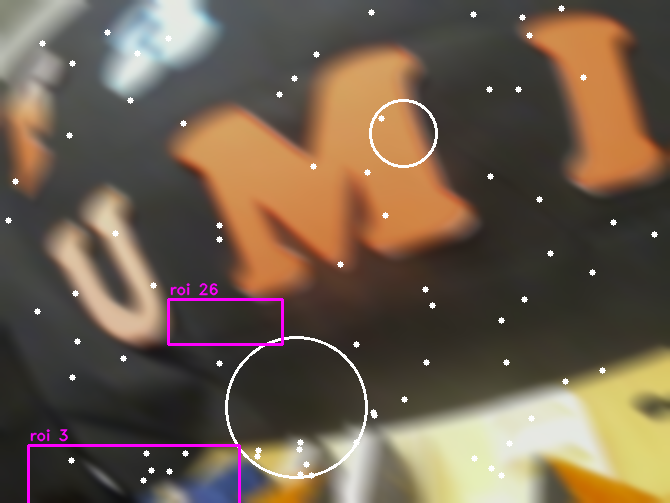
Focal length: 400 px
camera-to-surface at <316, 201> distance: 21 inches
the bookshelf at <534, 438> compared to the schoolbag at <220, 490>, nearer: the bookshelf
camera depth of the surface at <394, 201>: 21 inches
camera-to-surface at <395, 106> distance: 19 inches
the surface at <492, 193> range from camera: 20 inches
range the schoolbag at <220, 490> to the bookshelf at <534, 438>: 19 inches
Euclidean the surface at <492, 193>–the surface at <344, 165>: 8 inches
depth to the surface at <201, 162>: 22 inches
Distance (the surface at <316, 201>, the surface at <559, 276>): 15 inches
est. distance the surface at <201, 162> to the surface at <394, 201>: 12 inches
